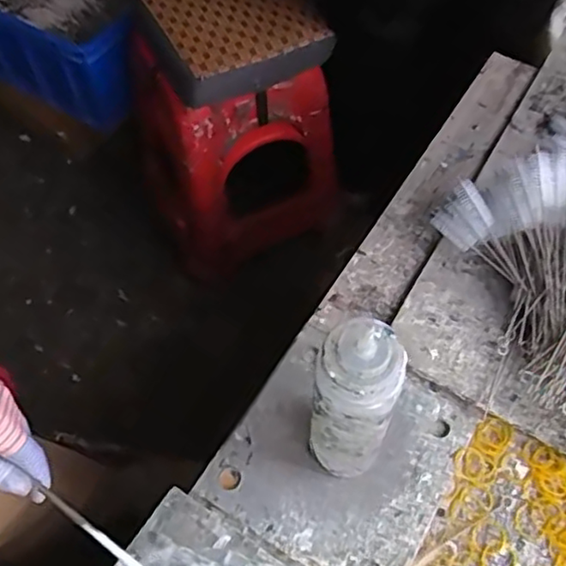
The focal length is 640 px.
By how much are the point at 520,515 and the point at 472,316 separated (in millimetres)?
183

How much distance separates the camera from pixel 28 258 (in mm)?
1484

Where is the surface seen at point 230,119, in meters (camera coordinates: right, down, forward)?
(-0.090, -0.281, 1.088)

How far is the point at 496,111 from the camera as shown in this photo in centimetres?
75.7

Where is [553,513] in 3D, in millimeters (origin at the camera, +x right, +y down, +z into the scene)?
(230, 195, 543)

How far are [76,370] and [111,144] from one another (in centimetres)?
54.2

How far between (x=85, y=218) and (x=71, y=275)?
168mm

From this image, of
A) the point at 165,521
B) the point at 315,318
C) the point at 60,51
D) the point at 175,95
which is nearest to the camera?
the point at 165,521

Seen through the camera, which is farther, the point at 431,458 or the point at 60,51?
the point at 60,51

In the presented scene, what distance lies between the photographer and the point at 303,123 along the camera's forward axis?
46.56 inches

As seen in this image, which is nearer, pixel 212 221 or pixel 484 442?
pixel 484 442

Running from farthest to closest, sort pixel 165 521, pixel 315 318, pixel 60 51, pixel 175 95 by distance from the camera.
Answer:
pixel 60 51
pixel 175 95
pixel 315 318
pixel 165 521

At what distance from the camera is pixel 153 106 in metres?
1.21

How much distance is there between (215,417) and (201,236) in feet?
1.23

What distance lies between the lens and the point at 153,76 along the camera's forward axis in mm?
1142

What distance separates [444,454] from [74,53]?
1.02m

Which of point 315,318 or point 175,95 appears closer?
point 315,318

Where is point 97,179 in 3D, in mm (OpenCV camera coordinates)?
(-452, -253, 1566)

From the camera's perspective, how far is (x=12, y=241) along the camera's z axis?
4.966 ft

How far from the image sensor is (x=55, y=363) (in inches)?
53.13

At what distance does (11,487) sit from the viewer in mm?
505

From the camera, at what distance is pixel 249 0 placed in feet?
3.48

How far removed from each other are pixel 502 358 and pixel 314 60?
2.183ft
